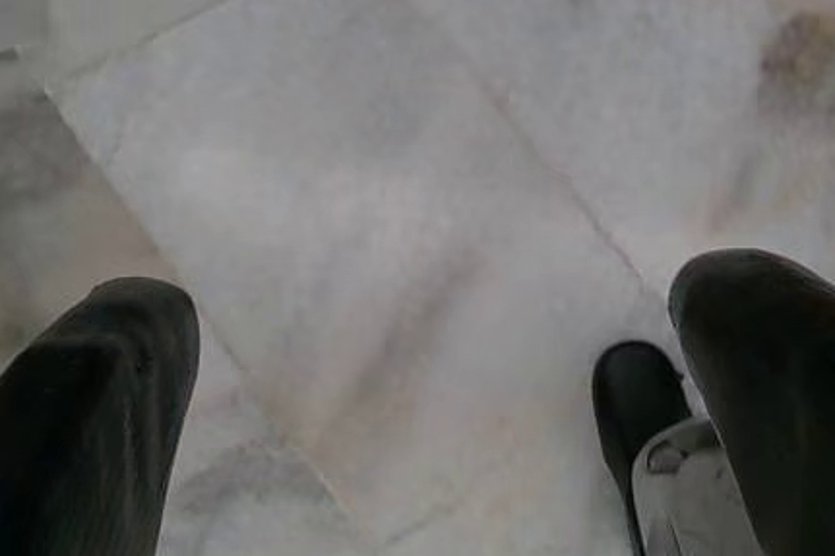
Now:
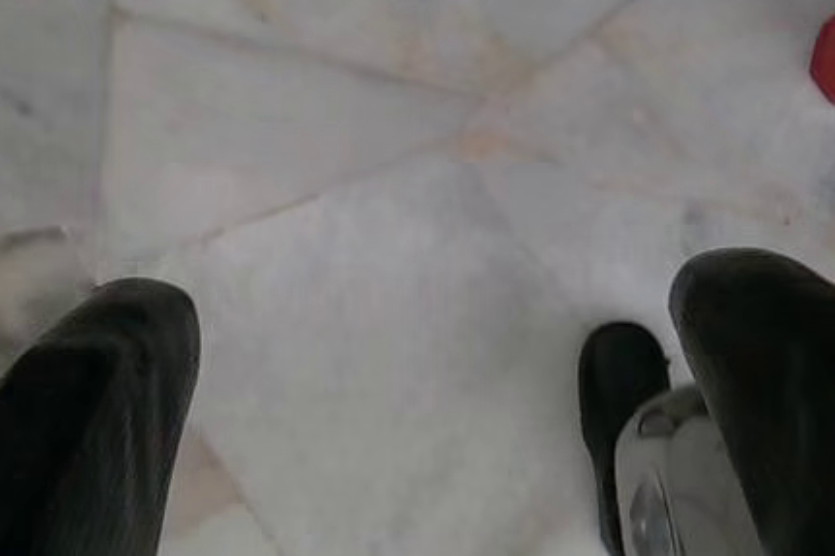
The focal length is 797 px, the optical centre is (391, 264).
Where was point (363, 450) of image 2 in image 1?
[285, 218]
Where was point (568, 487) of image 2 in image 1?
[475, 234]
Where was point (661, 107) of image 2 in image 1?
out of view
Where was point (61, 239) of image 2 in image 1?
[15, 59]
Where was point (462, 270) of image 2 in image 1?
[369, 44]
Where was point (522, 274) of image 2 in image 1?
[424, 42]
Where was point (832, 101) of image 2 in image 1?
out of view
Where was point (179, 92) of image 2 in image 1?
out of view
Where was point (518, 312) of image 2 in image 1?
[422, 78]
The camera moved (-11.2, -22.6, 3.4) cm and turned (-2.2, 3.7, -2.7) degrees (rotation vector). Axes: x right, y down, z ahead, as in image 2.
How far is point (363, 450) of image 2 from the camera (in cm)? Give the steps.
Match in image 1: (285, 218)
Lens distortion: small
Corrected for the turn = (285, 218) rotated by (2.2, -3.7, 2.7) degrees = (235, 180)
Parallax in y = 180 - 450 = -270 px
Pixels from centre = 180 - 264 = -84 px
Depth = (focal length * move down - pixels from centre * move ahead) / parallax = (797 * (-22.6) - (-84) * 3.4) / (-270) = (-18012.2 - (-285.6)) / (-270) = -17726.6 / (-270) = 65.7 cm
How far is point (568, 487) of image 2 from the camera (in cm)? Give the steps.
Match in image 1: (475, 234)
Lens distortion: small
Corrected for the turn = (475, 234) rotated by (2.2, -3.7, 2.7) degrees = (425, 206)
Parallax in y = 206 - 487 = -281 px
Pixels from centre = 206 - 264 = -58 px
Depth = (focal length * move down - pixels from centre * move ahead) / parallax = (797 * (-22.6) - (-58) * 3.4) / (-281) = (-18012.2 - (-197.2)) / (-281) = -17815 / (-281) = 63.4 cm
